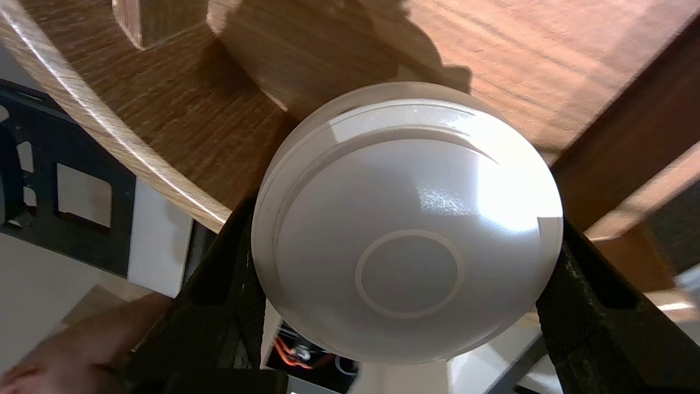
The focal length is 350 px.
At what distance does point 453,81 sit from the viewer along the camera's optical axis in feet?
0.72

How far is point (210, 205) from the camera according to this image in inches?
7.05

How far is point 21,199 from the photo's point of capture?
13.16 inches

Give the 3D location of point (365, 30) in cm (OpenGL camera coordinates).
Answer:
(0.8, 10.2, -21.3)

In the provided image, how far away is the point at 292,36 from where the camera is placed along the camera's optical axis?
0.22 m

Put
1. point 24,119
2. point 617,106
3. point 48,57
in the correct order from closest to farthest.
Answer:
point 48,57 → point 617,106 → point 24,119

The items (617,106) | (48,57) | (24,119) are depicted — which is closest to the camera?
(48,57)

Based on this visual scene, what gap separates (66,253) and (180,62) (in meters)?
0.30

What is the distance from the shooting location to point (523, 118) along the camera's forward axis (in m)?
0.23

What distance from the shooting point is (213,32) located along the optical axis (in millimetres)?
230

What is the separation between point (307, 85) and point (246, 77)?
42 millimetres

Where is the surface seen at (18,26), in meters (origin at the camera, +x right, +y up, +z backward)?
(-0.131, 0.068, -0.138)

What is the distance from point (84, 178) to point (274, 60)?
216 millimetres

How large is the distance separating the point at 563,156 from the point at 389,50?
134mm

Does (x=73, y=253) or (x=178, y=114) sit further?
(x=73, y=253)

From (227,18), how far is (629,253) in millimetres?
266

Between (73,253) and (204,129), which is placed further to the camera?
(73,253)

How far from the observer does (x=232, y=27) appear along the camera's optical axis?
0.23m

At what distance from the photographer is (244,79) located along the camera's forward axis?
23.9 centimetres

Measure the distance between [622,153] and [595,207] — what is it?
0.03 metres

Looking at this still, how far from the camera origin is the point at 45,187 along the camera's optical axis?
1.075 ft

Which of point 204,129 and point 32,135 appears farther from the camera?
point 32,135

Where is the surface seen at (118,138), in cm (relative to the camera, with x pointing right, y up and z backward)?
(-10.8, 2.8, -16.3)
